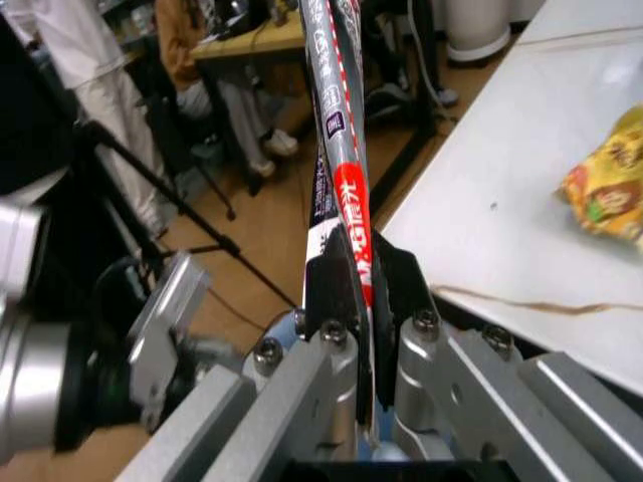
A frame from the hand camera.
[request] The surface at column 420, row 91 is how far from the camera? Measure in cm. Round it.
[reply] 183cm
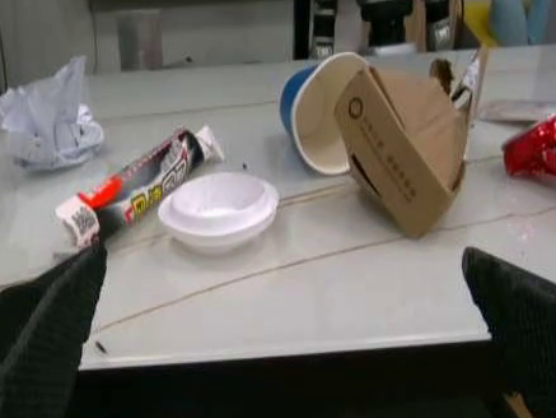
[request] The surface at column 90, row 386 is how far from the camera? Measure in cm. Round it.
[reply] 22cm
